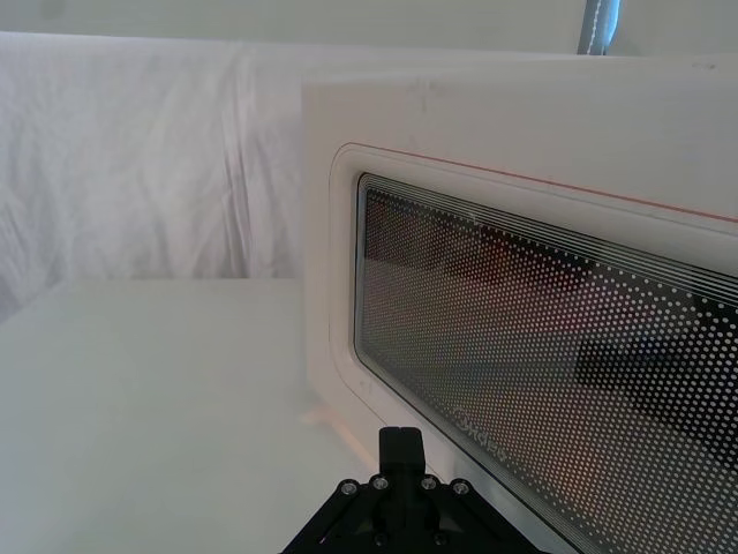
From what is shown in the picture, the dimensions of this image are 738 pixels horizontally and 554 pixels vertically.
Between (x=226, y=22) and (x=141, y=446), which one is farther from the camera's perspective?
(x=226, y=22)

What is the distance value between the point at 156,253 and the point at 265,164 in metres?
0.21

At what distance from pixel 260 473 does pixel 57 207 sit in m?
0.54

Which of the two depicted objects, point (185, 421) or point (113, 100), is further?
point (113, 100)

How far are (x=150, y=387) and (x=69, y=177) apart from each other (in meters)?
0.39

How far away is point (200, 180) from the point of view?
0.65 m

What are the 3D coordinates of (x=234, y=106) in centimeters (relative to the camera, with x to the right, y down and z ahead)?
(-18.7, -23.3, 61.9)

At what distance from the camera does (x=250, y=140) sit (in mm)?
635

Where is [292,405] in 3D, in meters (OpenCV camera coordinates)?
(-0.067, 0.107, 0.384)

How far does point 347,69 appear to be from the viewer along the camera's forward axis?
61.3cm

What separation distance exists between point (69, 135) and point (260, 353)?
1.398 feet

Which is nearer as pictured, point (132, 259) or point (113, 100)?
point (113, 100)

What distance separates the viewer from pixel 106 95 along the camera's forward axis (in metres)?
0.60

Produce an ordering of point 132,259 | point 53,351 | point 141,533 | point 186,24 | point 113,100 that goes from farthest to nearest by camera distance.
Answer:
point 186,24
point 132,259
point 113,100
point 53,351
point 141,533

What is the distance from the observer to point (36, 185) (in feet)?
2.05

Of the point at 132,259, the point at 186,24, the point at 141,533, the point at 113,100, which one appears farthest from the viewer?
the point at 186,24

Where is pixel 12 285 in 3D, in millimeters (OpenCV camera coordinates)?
(-526, 11, 661)

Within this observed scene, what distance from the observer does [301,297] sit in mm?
578

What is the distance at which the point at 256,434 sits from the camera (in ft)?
1.15

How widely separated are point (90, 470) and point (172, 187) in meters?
0.43

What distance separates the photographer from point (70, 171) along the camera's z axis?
2.045ft

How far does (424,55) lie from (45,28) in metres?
0.62

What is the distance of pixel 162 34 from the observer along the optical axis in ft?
2.49
